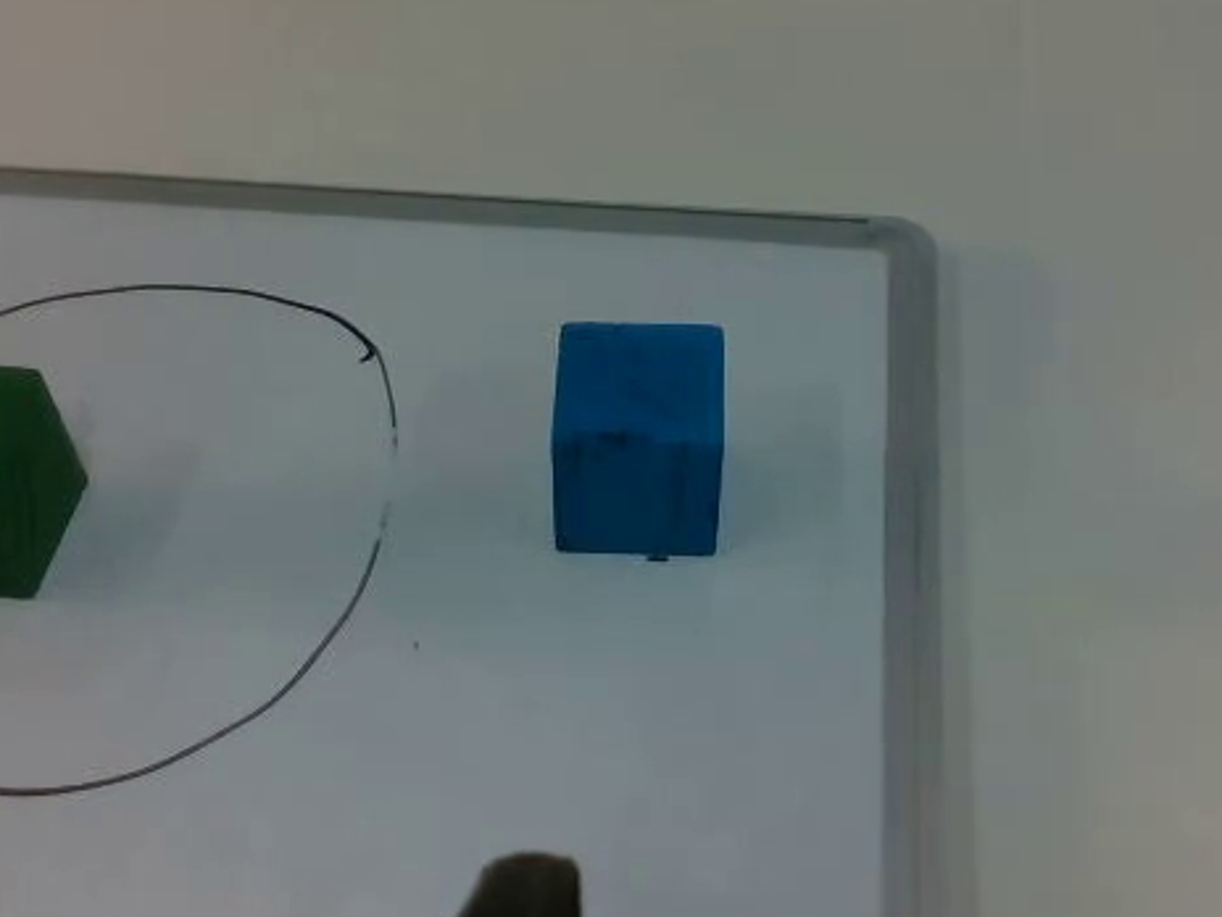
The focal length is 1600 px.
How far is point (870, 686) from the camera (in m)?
0.460
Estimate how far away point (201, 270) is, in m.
0.582
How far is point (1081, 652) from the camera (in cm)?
47.1
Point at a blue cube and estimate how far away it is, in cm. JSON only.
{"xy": [641, 386], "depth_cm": 46.6}
